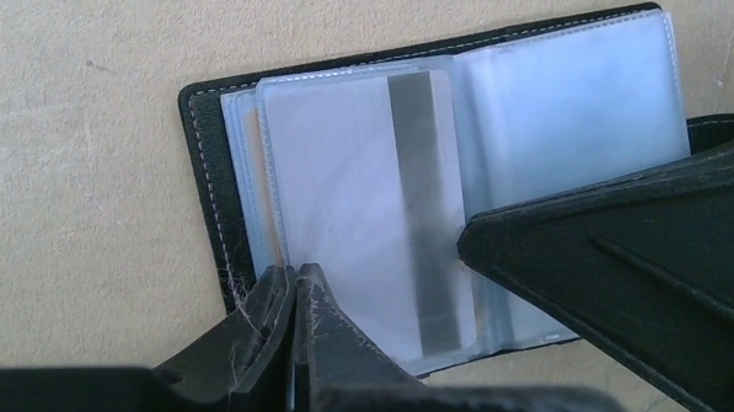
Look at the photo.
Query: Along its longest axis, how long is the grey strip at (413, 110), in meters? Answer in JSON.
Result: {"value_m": 0.084}
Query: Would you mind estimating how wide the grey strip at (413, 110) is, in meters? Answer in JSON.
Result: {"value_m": 0.012}
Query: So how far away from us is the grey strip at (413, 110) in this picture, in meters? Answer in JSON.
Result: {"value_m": 0.152}
